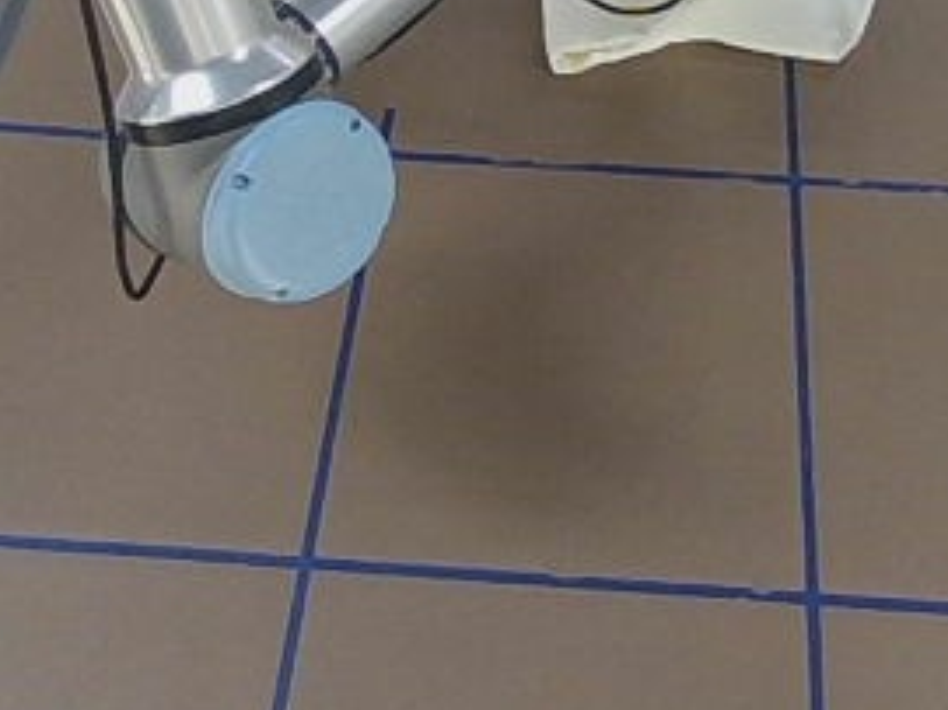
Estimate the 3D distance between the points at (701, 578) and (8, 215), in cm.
71.2
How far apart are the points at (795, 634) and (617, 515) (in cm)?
16.4
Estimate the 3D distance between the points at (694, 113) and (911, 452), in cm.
39.2
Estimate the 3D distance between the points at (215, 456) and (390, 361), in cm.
16.4
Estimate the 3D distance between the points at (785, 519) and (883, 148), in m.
0.401
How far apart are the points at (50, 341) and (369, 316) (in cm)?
27.7
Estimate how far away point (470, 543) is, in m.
1.029
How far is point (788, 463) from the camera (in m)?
1.065
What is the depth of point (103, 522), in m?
1.035
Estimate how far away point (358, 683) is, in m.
0.968
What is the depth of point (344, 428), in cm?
108.4
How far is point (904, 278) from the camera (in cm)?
117.3
